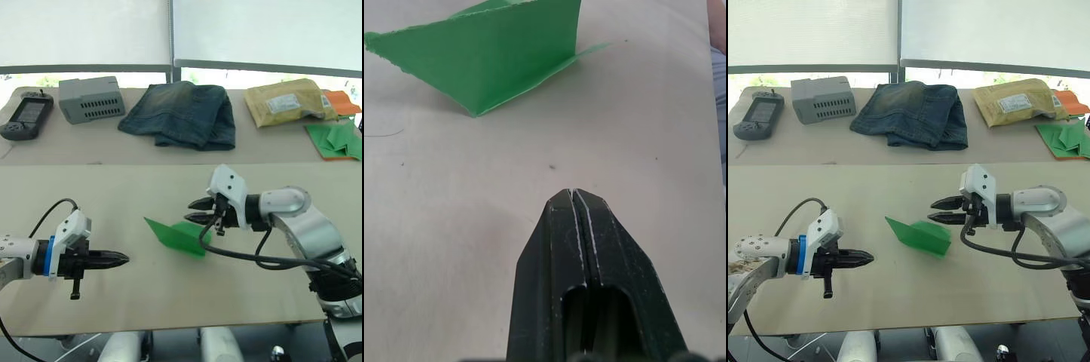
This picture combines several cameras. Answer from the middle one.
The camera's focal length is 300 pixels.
> Pixel <426, 142> or pixel <516, 117>: which one is farther away from the camera?
Pixel <516, 117> sits farther back.
> what is distance of pixel <725, 226> to the camera
Roughly 178 mm from the viewpoint.
> Straight-line distance, the wedge at <489, 56> to pixel <426, 142>?
Best guess: 54 mm.
> Please report the distance between the lens and pixel <498, 158>.
154 mm from the camera.
> Give me the range from the camera to the wedge at <489, 56>.
153 mm, roughly.
